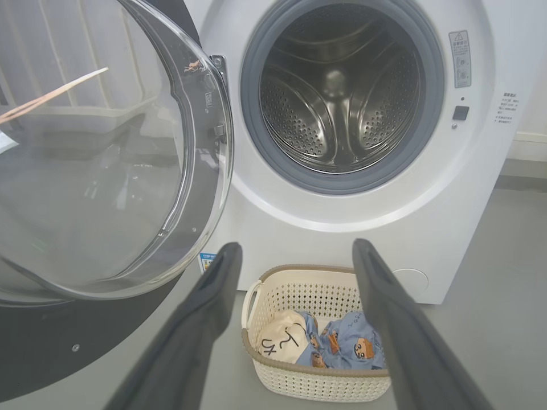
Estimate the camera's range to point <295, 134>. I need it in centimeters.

52.3 cm from the camera.

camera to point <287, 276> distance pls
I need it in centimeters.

About 60.2 cm from the camera.

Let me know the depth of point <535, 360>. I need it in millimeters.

Around 506 mm.

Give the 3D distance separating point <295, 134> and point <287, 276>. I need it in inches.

11.7 in

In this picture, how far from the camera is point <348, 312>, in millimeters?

Roughly 573 mm from the viewpoint.

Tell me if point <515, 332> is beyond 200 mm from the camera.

Yes

